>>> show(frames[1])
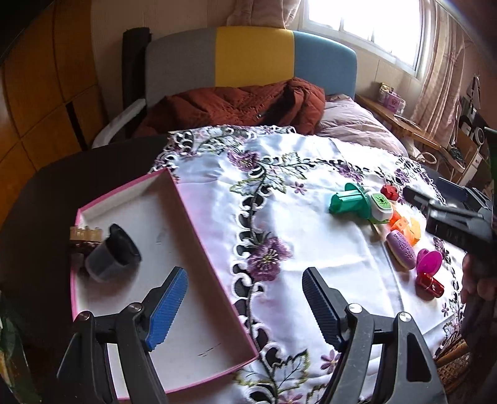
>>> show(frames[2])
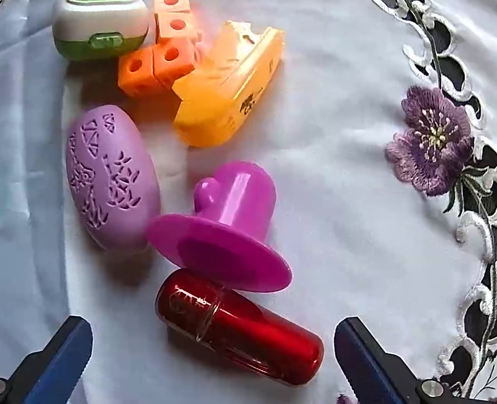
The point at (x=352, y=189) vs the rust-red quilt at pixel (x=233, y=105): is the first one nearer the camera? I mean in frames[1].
yep
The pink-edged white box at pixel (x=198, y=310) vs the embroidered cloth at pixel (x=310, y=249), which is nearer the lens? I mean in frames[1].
the pink-edged white box
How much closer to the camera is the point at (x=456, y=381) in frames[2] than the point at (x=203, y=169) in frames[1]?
20.8 centimeters
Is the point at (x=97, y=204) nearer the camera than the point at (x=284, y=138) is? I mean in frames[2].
yep
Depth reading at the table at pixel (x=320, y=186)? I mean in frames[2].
14.6 centimeters
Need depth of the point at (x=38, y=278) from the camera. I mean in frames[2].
14.8 centimeters
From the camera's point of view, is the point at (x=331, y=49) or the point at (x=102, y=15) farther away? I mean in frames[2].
the point at (x=331, y=49)
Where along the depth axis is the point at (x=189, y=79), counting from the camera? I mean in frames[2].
13.5 centimeters
